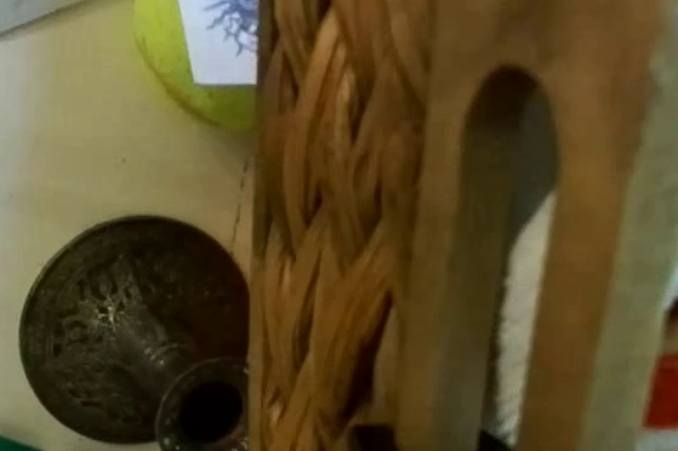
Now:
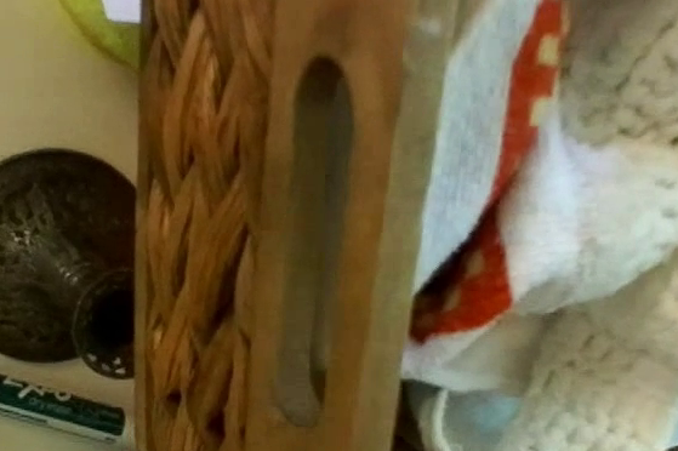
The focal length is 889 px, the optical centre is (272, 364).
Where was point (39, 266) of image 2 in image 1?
[123, 345]
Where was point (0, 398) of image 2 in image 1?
out of view
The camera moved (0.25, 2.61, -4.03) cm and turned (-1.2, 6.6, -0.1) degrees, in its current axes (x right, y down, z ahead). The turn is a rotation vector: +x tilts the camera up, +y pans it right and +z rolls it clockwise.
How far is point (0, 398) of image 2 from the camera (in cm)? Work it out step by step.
Same point in image 1: out of view, so can't triangulate
Depth ≈ 37.7 cm
